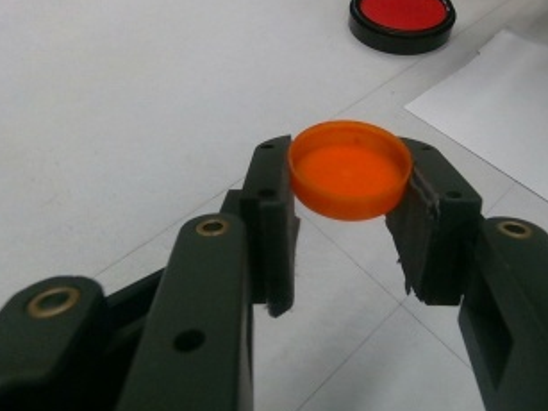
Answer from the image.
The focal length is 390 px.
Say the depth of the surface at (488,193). That's 174 mm.
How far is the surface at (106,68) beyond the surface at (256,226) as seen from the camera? Approximately 159 mm.
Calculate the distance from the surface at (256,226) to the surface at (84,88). Straight line: 197 mm.
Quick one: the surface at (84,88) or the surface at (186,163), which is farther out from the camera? That would be the surface at (84,88).
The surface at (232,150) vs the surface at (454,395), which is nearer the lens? That would be the surface at (454,395).
